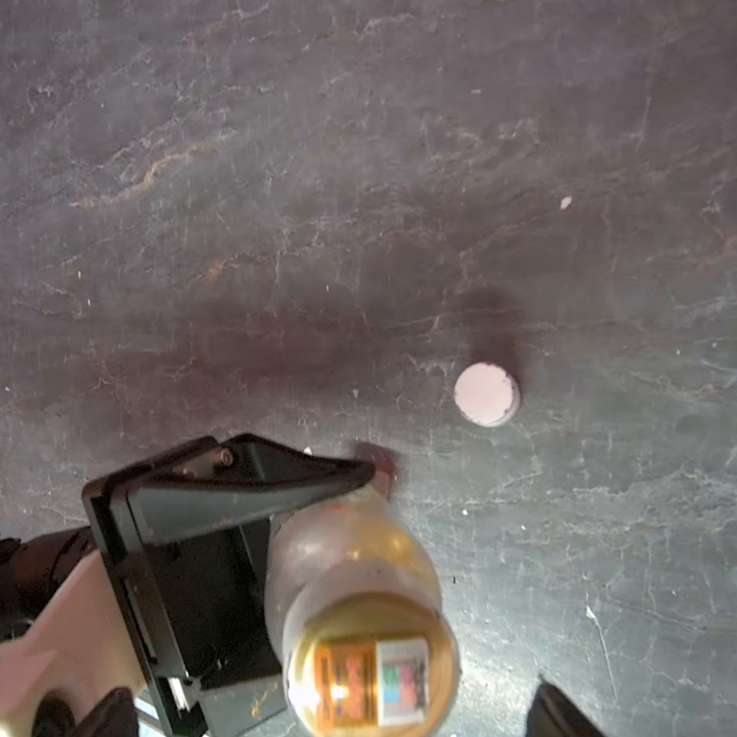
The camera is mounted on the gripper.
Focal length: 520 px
Prompt: Is the white cap at (489, 396) too wide to fit between gripper fingers opened all the way to 2 centimetres? Answer yes or no.
Response: yes

Prompt: In this photo, with respect to the bottle, does the white cap at (489, 396) appear left or right?
Response: right

Prompt: In the camera image, is the bottle up or down from the white cap at (489, 396)?
Response: down

Prompt: Tell me whether the bottle has to head closer to the camera or farther from the camera to reach the white cap at (489, 396).
Response: farther

